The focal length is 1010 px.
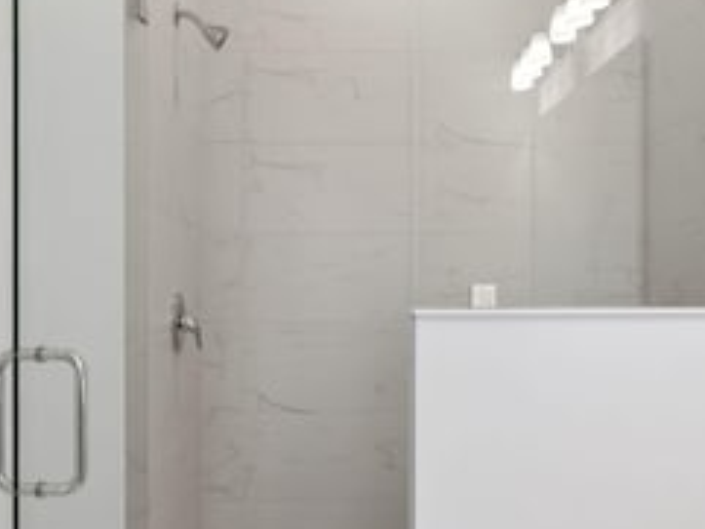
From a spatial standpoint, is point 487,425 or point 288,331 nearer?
point 487,425

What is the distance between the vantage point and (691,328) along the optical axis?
6.66 ft

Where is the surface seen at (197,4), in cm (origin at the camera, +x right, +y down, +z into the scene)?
(-45, -76, 302)

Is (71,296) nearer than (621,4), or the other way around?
(71,296)

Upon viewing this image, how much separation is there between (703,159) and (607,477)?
0.70 meters

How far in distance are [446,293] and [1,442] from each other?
1.05m

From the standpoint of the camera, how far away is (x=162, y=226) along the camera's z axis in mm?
2410

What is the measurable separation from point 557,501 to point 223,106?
5.31 feet

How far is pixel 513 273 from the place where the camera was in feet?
7.01

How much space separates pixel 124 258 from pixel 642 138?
109 cm

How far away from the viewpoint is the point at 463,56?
2.23 meters

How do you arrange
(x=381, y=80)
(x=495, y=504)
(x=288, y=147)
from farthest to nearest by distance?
(x=288, y=147) > (x=381, y=80) > (x=495, y=504)

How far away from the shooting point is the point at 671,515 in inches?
79.5

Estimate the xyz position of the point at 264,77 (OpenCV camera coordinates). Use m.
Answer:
(-0.26, -0.55, 3.00)

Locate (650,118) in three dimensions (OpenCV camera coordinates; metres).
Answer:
(0.63, -0.31, 2.13)

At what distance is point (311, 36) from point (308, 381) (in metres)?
1.03

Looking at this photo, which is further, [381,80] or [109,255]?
[381,80]

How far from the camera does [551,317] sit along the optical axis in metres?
2.04

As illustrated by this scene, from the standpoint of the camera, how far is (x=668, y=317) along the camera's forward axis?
6.67ft

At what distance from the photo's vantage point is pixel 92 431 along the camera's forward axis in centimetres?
173

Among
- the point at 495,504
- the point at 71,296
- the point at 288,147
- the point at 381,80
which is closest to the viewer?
the point at 71,296

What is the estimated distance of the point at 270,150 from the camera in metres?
3.00

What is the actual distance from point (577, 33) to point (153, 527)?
1445 millimetres
